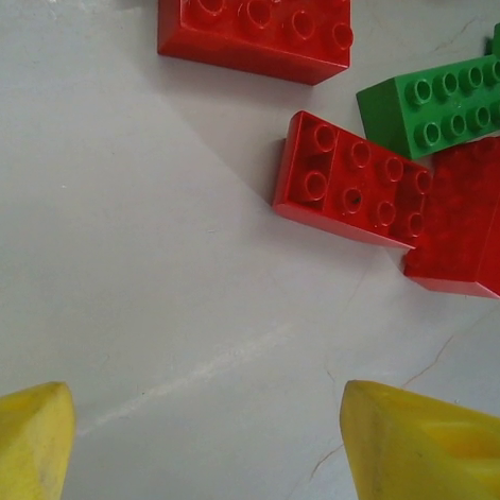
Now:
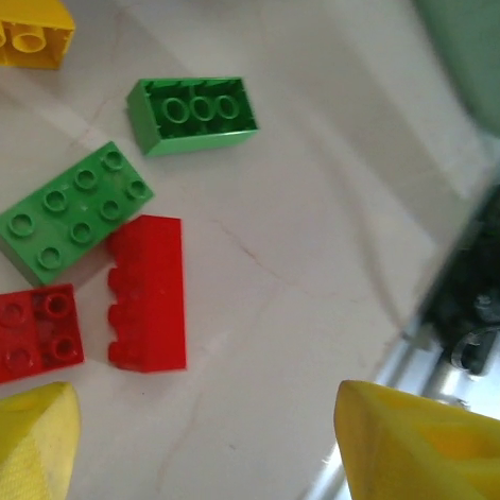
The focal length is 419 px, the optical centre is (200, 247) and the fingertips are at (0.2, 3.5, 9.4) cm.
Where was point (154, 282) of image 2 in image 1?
out of view
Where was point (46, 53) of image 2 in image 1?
out of view
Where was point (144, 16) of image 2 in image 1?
out of view
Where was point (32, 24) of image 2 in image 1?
out of view
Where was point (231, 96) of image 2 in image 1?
out of view
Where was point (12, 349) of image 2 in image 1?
[383, 201]
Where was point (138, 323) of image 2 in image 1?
[468, 235]
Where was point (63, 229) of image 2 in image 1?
[442, 115]
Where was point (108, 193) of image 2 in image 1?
[484, 101]
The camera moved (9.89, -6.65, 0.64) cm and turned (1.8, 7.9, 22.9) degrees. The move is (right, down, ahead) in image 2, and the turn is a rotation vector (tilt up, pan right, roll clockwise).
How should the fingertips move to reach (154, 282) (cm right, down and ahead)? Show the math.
In image 1: out of view, so can't triangulate
Depth ≈ 16.8 cm
Right of the camera = (x - centre x) · depth / focal length = (154 - 200) · 16.8 / 419 = -1.8 cm
Down from the camera = (y - centre y) · depth / focal length = (282 - 247) · 16.8 / 419 = 1.4 cm
From the fingertips = (right, down, depth) - fingertips = (-1.8, 1.4, 16.8) - (0.2, 3.5, 9.4) = (-2.0, -2.1, 7.4) cm
Between the fingers? no
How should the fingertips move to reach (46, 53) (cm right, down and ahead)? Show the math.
In image 1: out of view, so can't triangulate
Depth ≈ 18.8 cm
Right of the camera = (x - centre x) · depth / focal length = (46 - 200) · 18.8 / 419 = -6.9 cm
Down from the camera = (y - centre y) · depth / focal length = (53 - 247) · 18.8 / 419 = -8.7 cm
From the fingertips = (right, down, depth) - fingertips = (-6.9, -8.7, 18.8) - (0.2, 3.5, 9.4) = (-7.1, -12.2, 9.4) cm
Between the fingers? no
